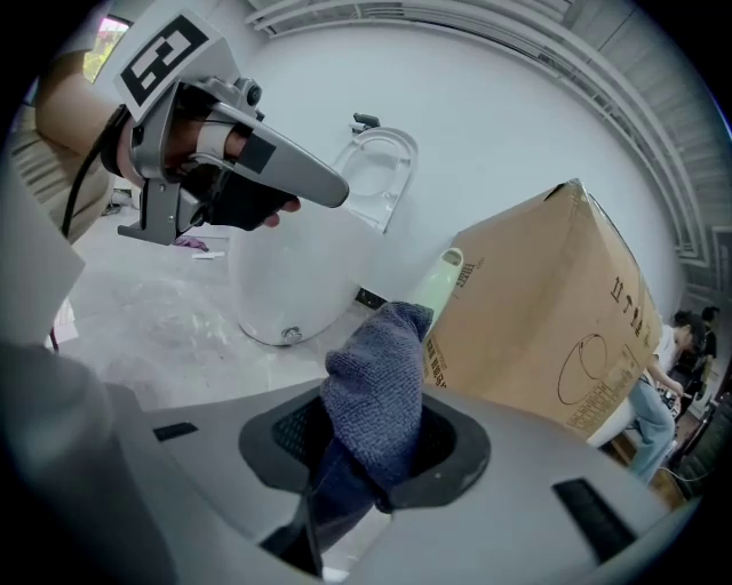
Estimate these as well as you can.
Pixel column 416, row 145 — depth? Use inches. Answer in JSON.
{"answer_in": 26}
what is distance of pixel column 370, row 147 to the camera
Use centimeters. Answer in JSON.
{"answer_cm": 69}
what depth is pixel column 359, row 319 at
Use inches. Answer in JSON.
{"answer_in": 35}
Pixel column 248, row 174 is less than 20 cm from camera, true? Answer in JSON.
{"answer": true}
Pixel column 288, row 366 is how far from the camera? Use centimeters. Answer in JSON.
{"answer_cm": 42}
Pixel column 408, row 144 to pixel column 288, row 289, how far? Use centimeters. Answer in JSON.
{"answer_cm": 81}
